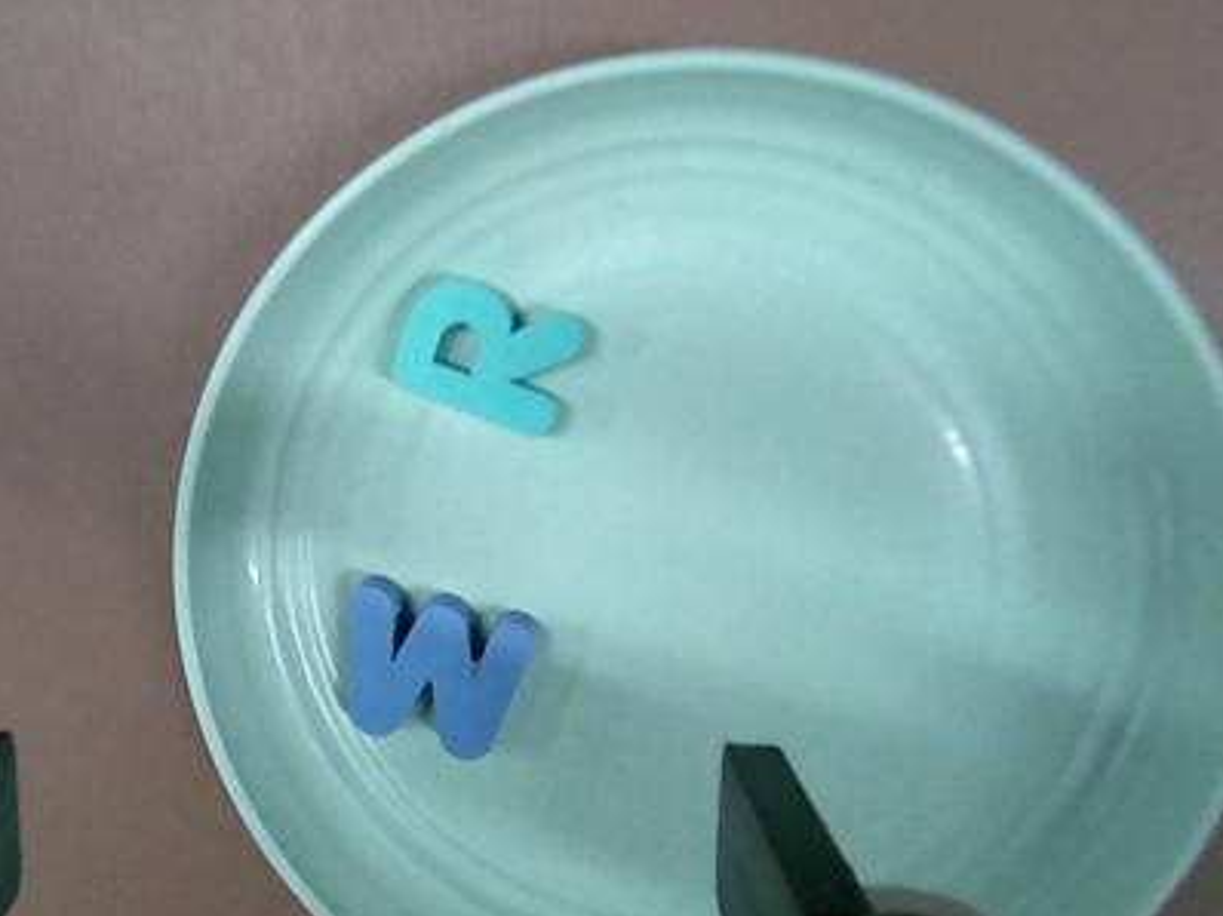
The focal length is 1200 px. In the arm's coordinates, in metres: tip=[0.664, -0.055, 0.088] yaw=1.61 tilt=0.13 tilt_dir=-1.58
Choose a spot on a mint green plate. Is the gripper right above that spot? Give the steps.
Mint green plate: at (889, 499)
Going straight down, the gripper lands at: (448, 623)
Gap right in the picture ≈ 0.087 m
Gap up in the picture ≈ 0.025 m
Picture right, in the arm's axes = (cos(yaw), sin(yaw)) = (cos(1.61), sin(1.61)) = (-0.039, 0.999)
Picture up, in the arm's axes = (-sin(yaw), cos(yaw)) = (-0.999, -0.039)
Move = gap right × picture right + gap up × picture up = 0.087 × (-0.039, 0.999) + 0.025 × (-0.999, -0.039) = (-0.028, 0.086) m
Goal = tip + move = (0.664, -0.055) + (-0.028, 0.086) = (0.636, 0.031) m
Distance to move = √((-0.028)² + 0.086²) = 0.090 m
Lined up (within 0.02 m)? 0.090 ≥ 0.02, so no
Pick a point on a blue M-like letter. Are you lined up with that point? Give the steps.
Blue M-like letter: at (431, 659)
Going straight down, the gripper lands at: (448, 623)
Gap right in the picture ≈ -0.003 m
Gap up in the picture ≈ -0.008 m
Picture right, in the arm's axes = (cos(yaw), sin(yaw)) = (cos(1.61), sin(1.61)) = (-0.039, 0.999)
Picture up, in the arm's axes = (-sin(yaw), cos(yaw)) = (-0.999, -0.039)
Move = gap right × picture right + gap up × picture up = -0.003 × (-0.039, 0.999) + (-0.008) × (-0.999, -0.039) = (0.008, -0.003) m
Goal = tip + move = (0.664, -0.055) + (0.008, -0.003) = (0.672, -0.058) m
Distance to move = √(0.008² + (-0.003)²) = 0.009 m
Lined up (within 0.02 m)? 0.009 < 0.02, so yes
